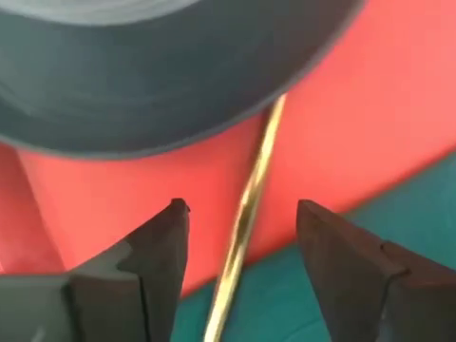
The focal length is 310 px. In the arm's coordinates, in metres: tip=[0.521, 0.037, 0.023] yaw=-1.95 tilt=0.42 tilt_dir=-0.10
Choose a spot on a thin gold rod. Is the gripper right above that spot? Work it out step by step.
Thin gold rod: at (252, 194)
Where the gripper would land: (244, 216)
Gap right in the image: about 0.003 m
Gap up in the image: about 0.010 m
Image right, in the arm's axes = (cos(yaw), sin(yaw)) = (cos(-1.95), sin(-1.95)) = (-0.370, -0.929)
Image up, in the arm's axes = (-sin(yaw), cos(yaw)) = (0.929, -0.370)
Move = gap right * image right + gap up * image up = 0.003 * (-0.370, -0.929) + 0.010 * (0.929, -0.370) = (0.008, -0.006) m
New position = tip + move = (0.521, 0.037) + (0.008, -0.006) = (0.529, 0.031) m
Distance to move = sqrt(0.008^2 + (-0.006)^2) = 0.010 m
Lined up (within 0.02 m)? 0.010 < 0.02, so yes
